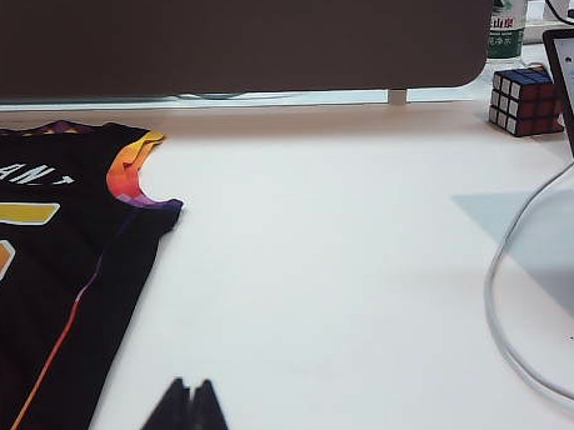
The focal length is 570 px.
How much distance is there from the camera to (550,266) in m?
0.414

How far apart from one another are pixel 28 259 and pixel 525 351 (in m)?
0.341

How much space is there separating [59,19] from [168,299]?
0.472 m

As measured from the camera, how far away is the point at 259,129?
26.30 inches

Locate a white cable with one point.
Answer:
(490,303)

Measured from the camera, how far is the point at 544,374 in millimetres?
327

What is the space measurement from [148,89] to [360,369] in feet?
1.717

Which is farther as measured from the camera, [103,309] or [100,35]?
[100,35]

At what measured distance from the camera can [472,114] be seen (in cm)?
68.6

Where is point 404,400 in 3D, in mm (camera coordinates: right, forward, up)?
(61, 312, -97)

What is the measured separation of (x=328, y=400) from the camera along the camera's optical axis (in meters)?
0.312

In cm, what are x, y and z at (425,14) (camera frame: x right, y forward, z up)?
(16.2, 66.9, 23.6)

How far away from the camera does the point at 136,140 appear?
64.5cm

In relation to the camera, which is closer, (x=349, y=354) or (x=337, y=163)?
(x=349, y=354)

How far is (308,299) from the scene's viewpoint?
38.7 cm

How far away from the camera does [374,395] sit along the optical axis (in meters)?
0.315

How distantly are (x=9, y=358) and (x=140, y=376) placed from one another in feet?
0.256

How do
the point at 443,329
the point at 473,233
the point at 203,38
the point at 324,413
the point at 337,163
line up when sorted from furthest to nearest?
the point at 203,38
the point at 337,163
the point at 473,233
the point at 443,329
the point at 324,413
